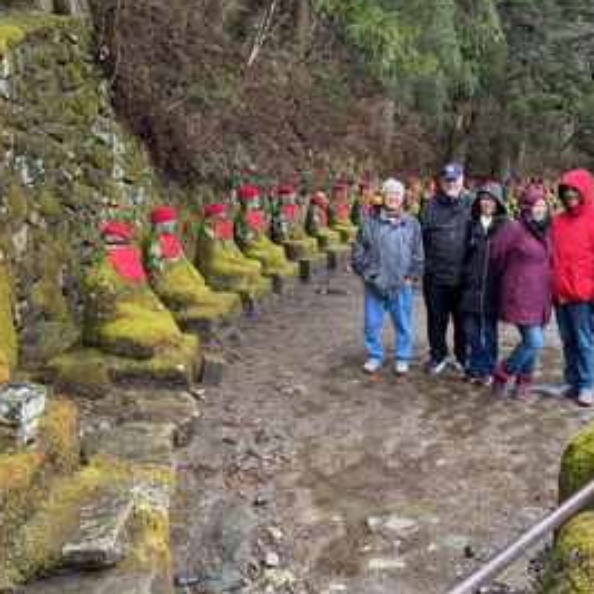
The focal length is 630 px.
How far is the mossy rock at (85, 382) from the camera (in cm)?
407.0
